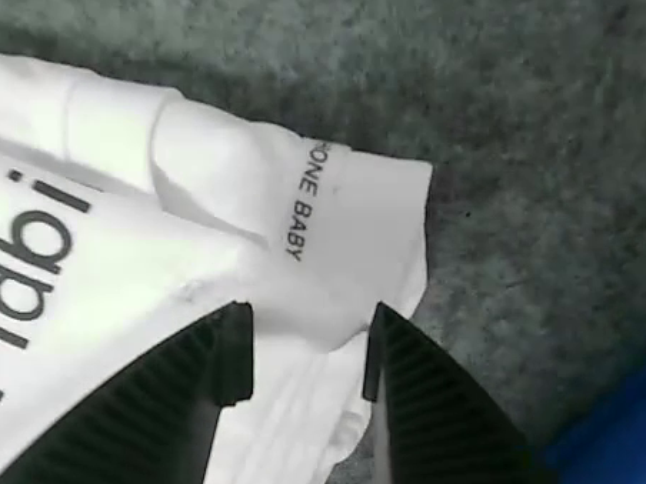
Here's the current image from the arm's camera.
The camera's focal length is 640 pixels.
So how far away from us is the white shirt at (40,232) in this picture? 12.6 centimeters
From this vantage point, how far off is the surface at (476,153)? 15.2 centimeters
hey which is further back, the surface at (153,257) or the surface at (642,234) The surface at (642,234)
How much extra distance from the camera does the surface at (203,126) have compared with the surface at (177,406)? 2.4 centimeters
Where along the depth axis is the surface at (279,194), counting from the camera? 12.7 centimeters
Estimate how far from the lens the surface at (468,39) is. 14.4 centimeters
